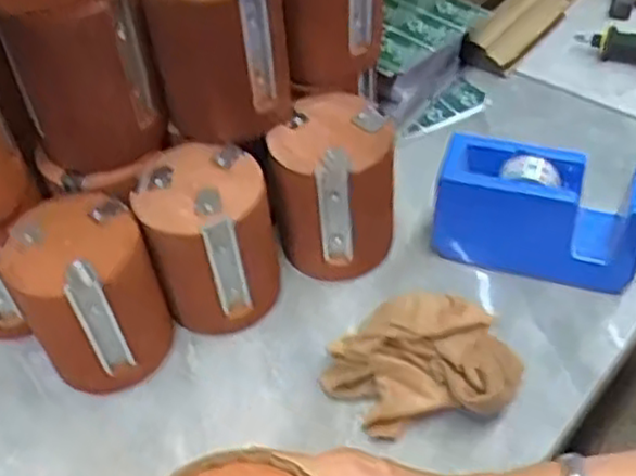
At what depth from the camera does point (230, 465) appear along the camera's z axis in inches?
13.13

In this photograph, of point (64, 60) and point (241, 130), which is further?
point (241, 130)

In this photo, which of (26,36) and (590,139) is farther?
(590,139)

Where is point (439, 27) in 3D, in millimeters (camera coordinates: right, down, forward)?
(91, -158, 586)

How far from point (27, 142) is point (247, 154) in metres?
0.131

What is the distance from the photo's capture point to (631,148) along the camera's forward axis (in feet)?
1.976

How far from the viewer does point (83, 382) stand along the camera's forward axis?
1.566 ft

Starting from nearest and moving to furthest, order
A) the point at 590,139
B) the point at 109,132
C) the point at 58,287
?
1. the point at 58,287
2. the point at 109,132
3. the point at 590,139

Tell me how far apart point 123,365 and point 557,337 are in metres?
0.269

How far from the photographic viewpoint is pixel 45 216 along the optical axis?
1.471ft

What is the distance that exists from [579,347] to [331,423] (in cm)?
16.1

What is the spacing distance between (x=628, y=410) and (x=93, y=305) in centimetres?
102.0

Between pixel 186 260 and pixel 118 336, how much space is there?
5.8 centimetres

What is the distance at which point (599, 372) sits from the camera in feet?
1.539

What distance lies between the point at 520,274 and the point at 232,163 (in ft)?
0.676

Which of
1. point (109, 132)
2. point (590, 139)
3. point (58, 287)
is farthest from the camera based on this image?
point (590, 139)

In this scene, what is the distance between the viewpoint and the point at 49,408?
0.476 m

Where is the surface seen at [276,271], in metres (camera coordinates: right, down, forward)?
(-0.028, 0.023, 0.519)

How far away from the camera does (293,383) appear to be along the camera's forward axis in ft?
1.563

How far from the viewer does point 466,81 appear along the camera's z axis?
65.4 centimetres

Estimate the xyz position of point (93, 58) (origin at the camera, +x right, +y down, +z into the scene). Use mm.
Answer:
(-123, -99, 426)

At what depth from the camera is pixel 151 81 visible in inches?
18.06

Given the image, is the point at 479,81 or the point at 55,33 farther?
the point at 479,81
